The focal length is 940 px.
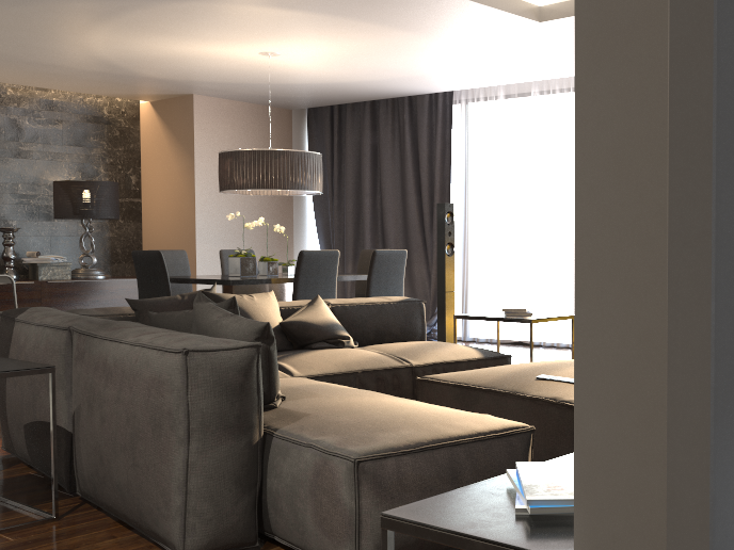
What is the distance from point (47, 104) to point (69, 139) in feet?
1.25

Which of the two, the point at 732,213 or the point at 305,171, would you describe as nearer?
the point at 732,213

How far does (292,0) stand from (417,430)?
3691 millimetres

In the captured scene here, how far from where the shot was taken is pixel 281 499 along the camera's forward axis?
9.88ft

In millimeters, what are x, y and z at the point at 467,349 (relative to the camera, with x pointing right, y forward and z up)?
(557, 5157, -410)

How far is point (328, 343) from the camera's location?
16.3 feet

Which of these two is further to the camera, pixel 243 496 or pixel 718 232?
pixel 243 496

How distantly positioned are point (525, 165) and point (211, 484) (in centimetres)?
673

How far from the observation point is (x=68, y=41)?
7.20 m

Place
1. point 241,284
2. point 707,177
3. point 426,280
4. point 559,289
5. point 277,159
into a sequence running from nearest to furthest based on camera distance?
1. point 707,177
2. point 241,284
3. point 277,159
4. point 559,289
5. point 426,280

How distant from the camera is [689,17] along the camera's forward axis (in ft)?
1.71

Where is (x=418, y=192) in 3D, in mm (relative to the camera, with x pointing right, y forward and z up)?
(546, 9822, 864)

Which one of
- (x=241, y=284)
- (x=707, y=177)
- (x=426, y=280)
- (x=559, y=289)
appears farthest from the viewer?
(x=426, y=280)

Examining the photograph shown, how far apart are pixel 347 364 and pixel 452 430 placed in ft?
5.57

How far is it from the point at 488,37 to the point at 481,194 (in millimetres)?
2835

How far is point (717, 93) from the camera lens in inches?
20.2

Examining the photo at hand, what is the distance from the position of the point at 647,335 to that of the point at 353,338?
4596mm

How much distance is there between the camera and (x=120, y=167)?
10.1m

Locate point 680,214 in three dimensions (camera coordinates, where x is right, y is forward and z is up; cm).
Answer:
(18, 53, 4)

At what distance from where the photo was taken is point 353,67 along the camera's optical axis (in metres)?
8.02

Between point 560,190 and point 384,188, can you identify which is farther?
point 384,188

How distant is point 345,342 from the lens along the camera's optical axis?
501 cm

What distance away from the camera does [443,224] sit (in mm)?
6100
